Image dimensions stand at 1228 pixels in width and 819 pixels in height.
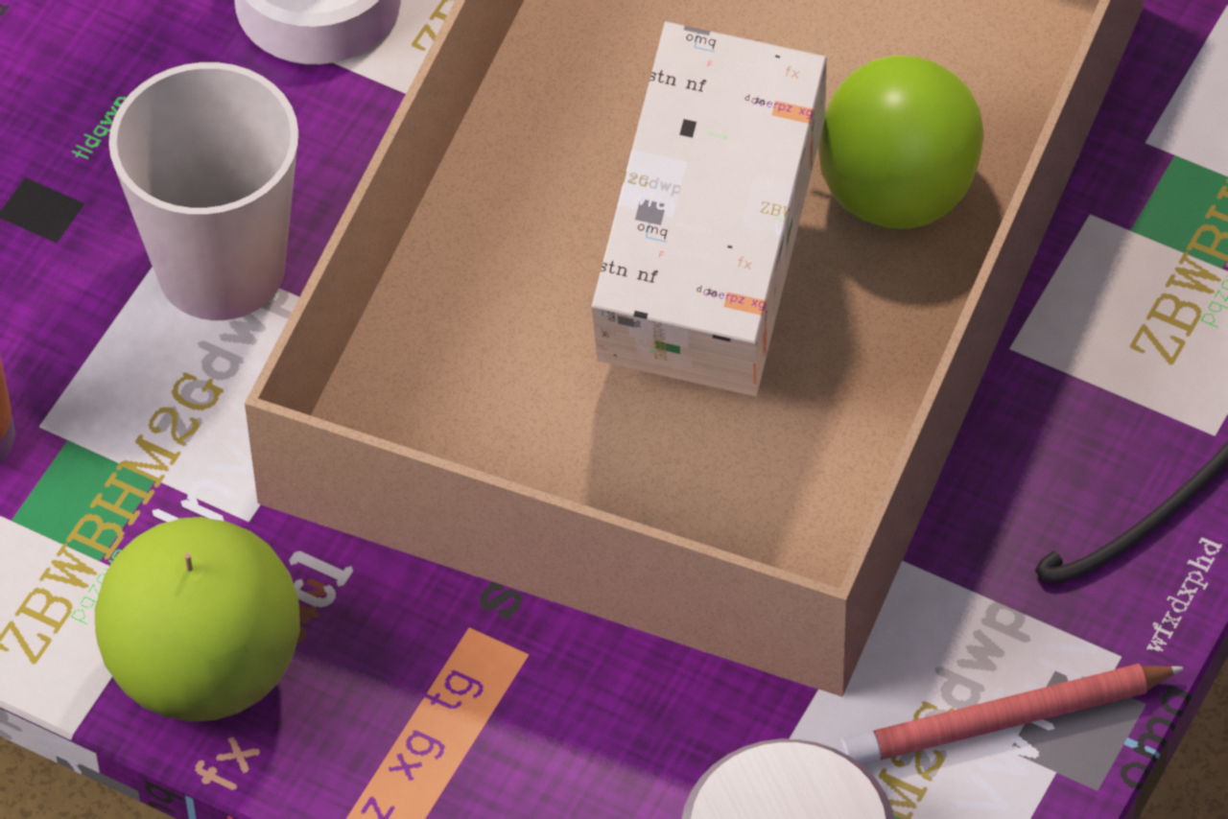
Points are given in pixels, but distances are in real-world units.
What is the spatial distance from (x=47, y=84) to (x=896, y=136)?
1.262 ft

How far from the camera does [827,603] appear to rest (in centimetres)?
218.2

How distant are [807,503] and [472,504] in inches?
5.89

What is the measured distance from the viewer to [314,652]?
225.3cm

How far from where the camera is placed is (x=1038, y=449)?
7.554 feet

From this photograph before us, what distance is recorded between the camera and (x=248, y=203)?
2265 mm

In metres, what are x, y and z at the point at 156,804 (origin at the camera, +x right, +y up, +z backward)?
(-0.186, -0.161, -2.241)

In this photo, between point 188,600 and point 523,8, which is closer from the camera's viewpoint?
point 188,600

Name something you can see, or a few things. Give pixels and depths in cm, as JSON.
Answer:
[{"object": "cup", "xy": [209, 184], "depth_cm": 235.6}]

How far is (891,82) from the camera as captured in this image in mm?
2315

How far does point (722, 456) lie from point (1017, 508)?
12.5 centimetres

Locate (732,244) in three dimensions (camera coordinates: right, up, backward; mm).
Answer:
(48, 67, -2240)

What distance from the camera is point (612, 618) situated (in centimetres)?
225.7

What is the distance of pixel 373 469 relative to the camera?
223.4cm

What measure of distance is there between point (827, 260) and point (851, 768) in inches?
10.68

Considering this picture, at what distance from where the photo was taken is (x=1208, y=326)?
2.335 m

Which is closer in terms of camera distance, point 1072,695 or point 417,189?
point 1072,695
